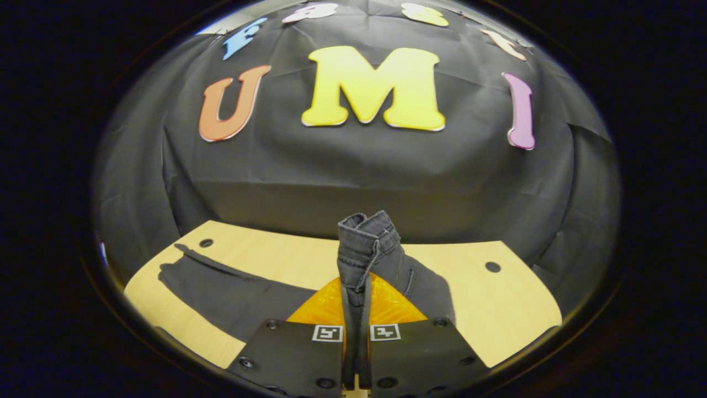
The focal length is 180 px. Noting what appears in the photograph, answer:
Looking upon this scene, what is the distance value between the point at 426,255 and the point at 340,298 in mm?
487

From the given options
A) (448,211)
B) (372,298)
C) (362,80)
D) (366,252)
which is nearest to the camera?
(372,298)

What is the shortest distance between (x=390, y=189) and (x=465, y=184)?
0.245 metres

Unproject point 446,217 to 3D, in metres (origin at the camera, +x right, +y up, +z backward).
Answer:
(0.300, -0.053, -0.527)

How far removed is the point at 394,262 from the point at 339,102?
18.76 inches

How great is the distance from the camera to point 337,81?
0.404m

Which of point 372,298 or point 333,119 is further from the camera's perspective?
point 333,119

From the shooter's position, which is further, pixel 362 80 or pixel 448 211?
pixel 448 211

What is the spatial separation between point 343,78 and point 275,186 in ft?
1.406

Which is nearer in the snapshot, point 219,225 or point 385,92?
point 385,92

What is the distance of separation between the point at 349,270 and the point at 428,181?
0.426m

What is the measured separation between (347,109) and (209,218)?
744mm

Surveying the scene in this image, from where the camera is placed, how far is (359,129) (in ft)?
1.471

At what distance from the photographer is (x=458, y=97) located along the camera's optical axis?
0.387 m

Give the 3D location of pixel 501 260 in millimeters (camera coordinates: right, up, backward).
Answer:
(516, -229, -438)

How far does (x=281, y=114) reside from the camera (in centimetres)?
44.9

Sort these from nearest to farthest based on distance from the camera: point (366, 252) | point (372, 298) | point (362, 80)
1. point (372, 298)
2. point (366, 252)
3. point (362, 80)

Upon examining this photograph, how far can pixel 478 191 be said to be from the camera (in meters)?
0.483

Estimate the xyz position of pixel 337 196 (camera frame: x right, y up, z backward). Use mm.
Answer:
(-49, 22, -516)

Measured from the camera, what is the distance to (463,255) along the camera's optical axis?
1.642 ft

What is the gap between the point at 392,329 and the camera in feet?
0.199

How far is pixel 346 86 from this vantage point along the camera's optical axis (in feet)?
1.336

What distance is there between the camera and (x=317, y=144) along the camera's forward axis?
0.462m
